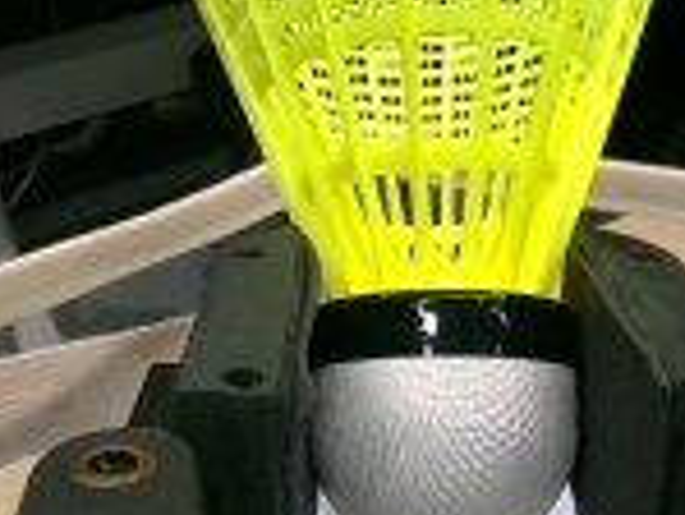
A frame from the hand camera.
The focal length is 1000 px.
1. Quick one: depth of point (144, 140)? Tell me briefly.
Relative to the camera, point (144, 140) sits at a depth of 2.04 meters.
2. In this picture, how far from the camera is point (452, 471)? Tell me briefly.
Along the camera's viewing axis, point (452, 471) is 0.09 meters out.
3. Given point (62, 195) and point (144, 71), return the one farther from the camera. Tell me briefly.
For point (62, 195) versus point (144, 71), the deeper object is point (62, 195).
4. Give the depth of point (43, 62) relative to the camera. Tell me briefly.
The camera sees point (43, 62) at a depth of 1.51 meters.
